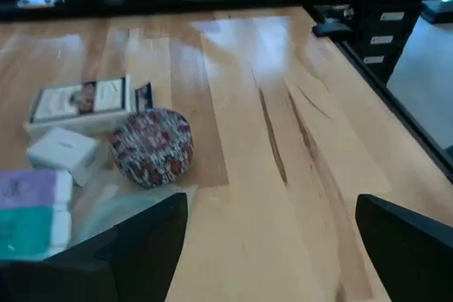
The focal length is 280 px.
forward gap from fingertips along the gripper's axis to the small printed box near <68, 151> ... 118 millimeters.
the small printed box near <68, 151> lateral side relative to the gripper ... Left.
